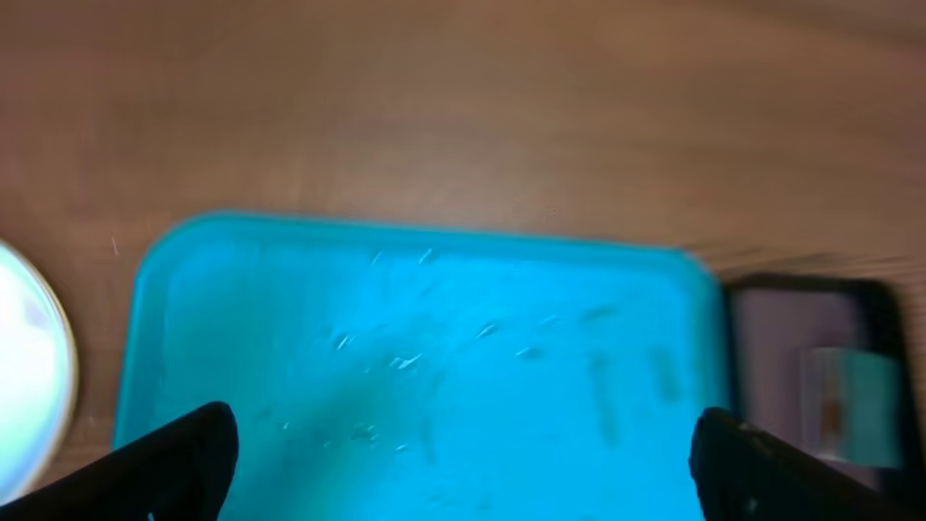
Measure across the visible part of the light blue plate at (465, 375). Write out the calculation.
True size ~ 41.6 cm
Edges: (126, 359), (725, 399)
Size in pixels = sqrt((725 - 126)**2 + (399 - 359)**2) = 600 px
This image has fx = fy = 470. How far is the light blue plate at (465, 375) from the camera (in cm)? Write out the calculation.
Depth = focal length * true size / size in pixels = 470 * 41.6 / 600 = 32.6 cm
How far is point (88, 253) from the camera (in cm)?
27.8
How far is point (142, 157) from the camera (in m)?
0.295
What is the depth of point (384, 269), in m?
0.323
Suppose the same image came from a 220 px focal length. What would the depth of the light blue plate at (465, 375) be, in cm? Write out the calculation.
Depth = focal length * true size / size in pixels = 220 * 41.6 / 600 = 15.3 cm
